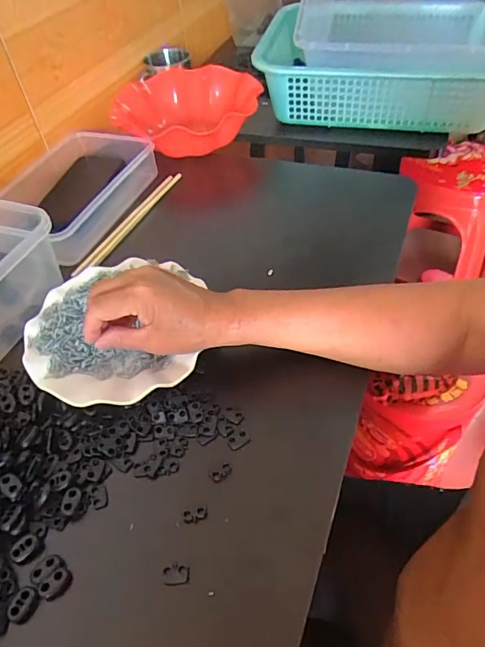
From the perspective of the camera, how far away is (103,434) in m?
0.401

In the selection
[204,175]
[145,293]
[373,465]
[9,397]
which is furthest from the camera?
[373,465]

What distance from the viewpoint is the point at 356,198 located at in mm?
665

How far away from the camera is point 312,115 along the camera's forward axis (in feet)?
2.381

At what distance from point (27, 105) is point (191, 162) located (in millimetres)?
233

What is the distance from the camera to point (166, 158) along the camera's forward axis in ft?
2.399

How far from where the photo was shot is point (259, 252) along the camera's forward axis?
2.383ft

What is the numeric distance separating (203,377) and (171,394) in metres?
0.035

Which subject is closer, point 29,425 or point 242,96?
point 29,425

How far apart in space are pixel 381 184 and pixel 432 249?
3.422 ft

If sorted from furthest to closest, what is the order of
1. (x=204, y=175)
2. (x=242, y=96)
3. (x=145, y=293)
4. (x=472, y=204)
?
(x=472, y=204) → (x=242, y=96) → (x=204, y=175) → (x=145, y=293)

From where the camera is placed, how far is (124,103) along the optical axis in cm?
77.1

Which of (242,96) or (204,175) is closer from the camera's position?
(204,175)

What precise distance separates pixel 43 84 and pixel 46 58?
3.5 cm

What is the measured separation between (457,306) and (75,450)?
337mm

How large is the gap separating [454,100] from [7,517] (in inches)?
28.23

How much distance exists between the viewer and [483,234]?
1237 millimetres

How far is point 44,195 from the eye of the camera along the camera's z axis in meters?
0.694

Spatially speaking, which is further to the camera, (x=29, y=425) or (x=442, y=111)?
(x=442, y=111)

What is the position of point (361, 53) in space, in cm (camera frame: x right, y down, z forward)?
(15.9, -35.8, 62.3)

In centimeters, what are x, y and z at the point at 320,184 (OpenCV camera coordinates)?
(11.1, -20.0, 67.3)

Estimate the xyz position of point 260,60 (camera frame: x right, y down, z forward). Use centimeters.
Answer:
(2.8, -39.7, 70.6)

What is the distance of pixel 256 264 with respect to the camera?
29.32 inches
